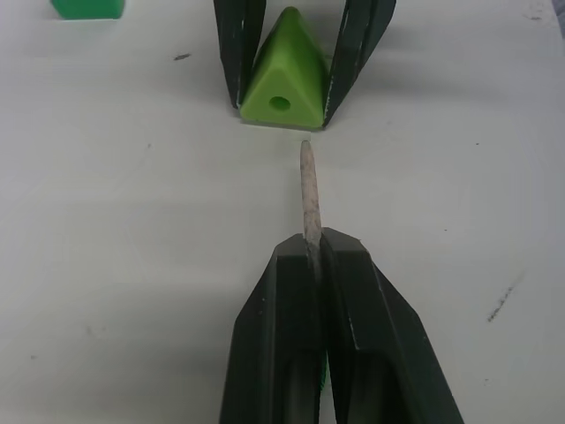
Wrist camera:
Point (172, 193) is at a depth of 0.124 m.
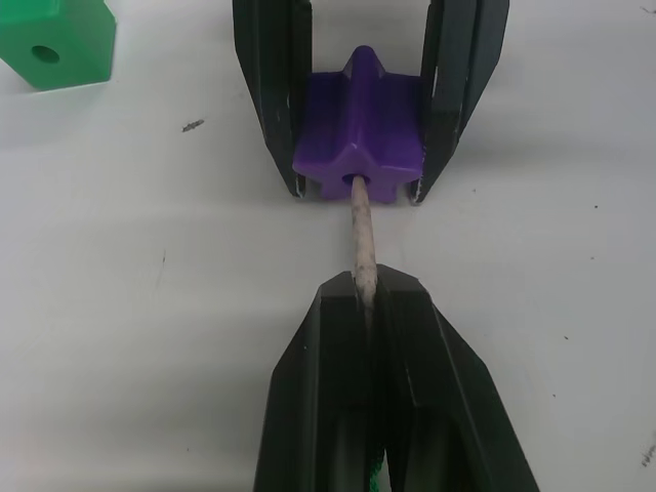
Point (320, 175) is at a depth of 0.107 m.
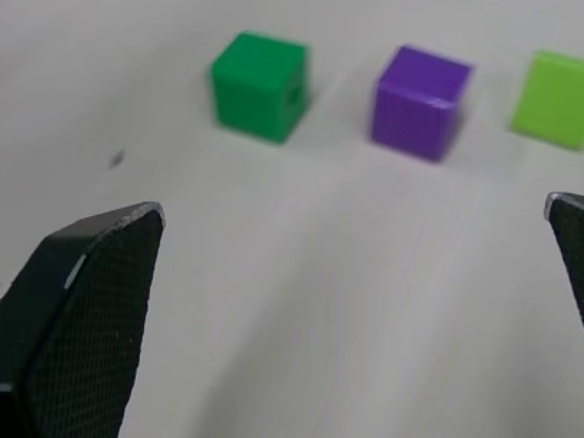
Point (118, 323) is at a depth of 0.080 m.
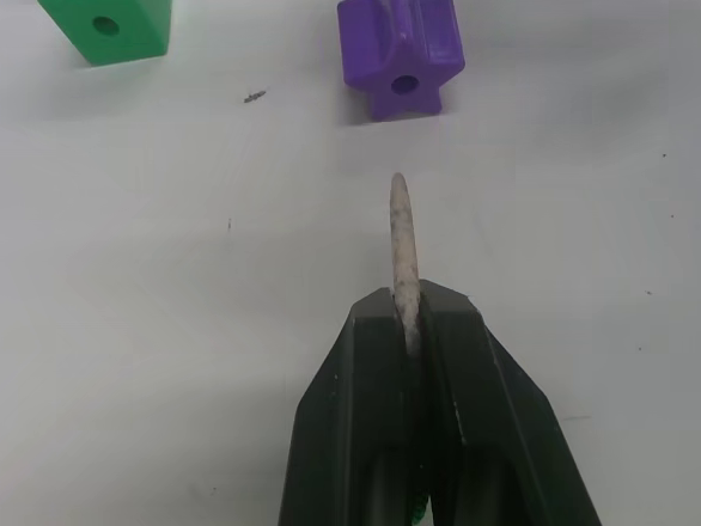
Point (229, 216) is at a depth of 0.135 m.
